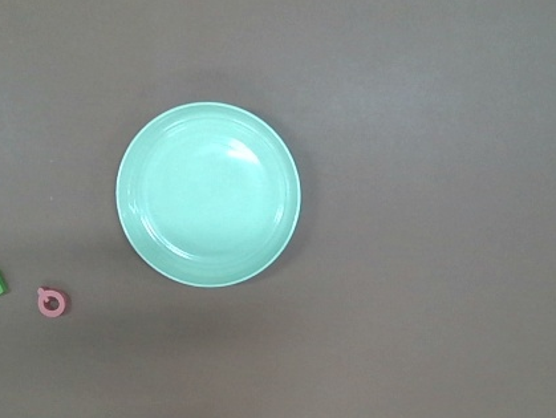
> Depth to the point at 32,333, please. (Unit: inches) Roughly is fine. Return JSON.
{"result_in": 23}
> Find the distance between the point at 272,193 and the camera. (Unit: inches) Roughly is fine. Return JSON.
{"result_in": 22}
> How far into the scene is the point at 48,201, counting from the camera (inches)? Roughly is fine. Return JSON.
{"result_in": 23}
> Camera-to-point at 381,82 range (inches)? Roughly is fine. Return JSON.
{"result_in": 22}
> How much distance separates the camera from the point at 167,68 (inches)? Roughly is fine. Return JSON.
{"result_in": 22}
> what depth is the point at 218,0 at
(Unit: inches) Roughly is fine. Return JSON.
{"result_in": 22}
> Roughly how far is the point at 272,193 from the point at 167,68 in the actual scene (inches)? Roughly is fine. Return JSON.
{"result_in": 7}
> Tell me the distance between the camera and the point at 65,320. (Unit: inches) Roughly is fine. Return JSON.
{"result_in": 23}
